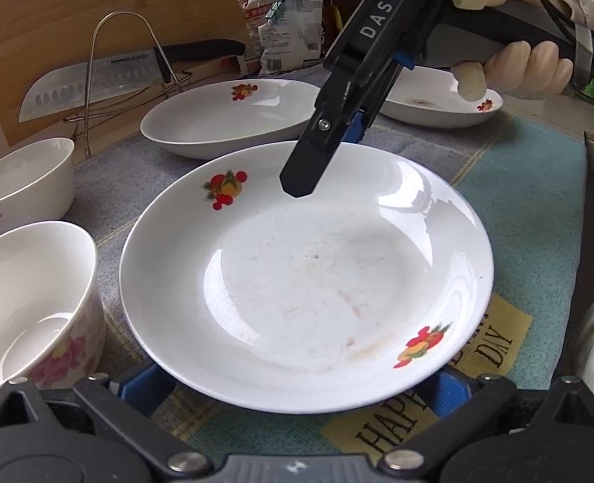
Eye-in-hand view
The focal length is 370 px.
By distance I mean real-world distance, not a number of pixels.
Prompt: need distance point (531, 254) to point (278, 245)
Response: around 6.5 inches

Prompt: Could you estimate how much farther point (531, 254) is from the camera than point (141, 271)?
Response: around 2.0 inches

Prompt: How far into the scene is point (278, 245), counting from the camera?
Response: around 8.0 inches

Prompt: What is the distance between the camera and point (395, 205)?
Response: around 8.4 inches

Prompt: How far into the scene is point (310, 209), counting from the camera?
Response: around 8.8 inches

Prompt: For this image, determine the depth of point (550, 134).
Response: around 14.4 inches

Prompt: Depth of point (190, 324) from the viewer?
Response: around 6.1 inches

